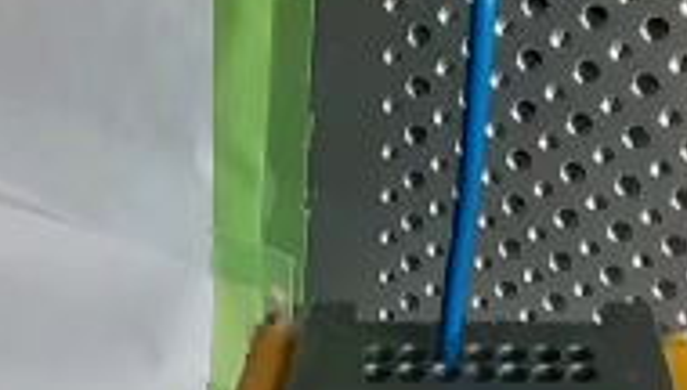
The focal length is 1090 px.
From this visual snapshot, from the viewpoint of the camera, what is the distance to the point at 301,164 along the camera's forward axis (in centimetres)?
43.3

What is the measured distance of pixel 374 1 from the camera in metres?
0.38

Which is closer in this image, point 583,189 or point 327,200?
point 583,189

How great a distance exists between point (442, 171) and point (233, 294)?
131 millimetres

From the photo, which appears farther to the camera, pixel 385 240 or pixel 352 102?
pixel 385 240

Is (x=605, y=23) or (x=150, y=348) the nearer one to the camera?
(x=605, y=23)

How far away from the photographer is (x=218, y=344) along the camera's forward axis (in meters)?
0.51

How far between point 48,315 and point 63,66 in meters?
0.15

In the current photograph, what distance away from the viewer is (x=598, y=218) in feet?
1.27

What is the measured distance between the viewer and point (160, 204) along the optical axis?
484mm

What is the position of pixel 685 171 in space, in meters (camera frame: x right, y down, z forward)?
(0.116, -0.008, 0.362)

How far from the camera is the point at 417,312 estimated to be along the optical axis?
0.45 m

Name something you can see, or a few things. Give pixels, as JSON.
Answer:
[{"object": "connector", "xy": [482, 380]}, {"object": "blue cable", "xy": [479, 88]}]

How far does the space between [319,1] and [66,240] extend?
0.21 meters

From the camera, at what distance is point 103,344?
556mm

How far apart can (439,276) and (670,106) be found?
4.86 inches

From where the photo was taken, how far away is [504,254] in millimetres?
414

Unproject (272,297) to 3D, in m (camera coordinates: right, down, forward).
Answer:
(-0.030, 0.045, 0.480)
